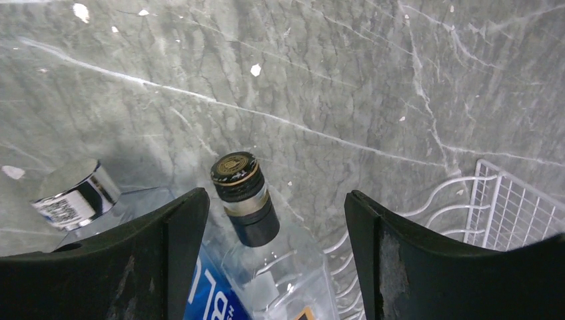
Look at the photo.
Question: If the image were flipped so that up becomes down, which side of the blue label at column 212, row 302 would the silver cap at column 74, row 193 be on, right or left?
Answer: Left

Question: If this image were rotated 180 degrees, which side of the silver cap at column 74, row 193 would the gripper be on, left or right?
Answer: Left

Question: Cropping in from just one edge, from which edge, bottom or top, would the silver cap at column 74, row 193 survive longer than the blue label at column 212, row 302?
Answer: Bottom

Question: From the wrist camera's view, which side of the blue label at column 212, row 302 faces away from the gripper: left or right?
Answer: Left

